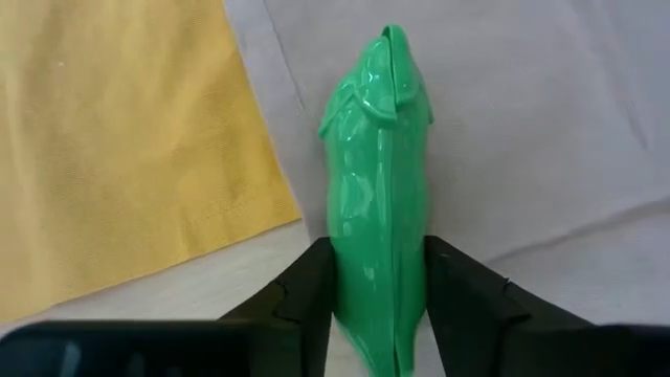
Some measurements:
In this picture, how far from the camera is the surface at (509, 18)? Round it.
11 centimetres.
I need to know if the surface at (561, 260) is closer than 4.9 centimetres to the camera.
Nope.
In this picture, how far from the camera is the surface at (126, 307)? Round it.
13 centimetres.
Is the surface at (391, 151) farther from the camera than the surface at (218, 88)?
Nope.
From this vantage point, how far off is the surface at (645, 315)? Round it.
10 centimetres.
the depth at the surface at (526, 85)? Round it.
11 centimetres.
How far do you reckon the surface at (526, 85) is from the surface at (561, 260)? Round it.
6 centimetres.
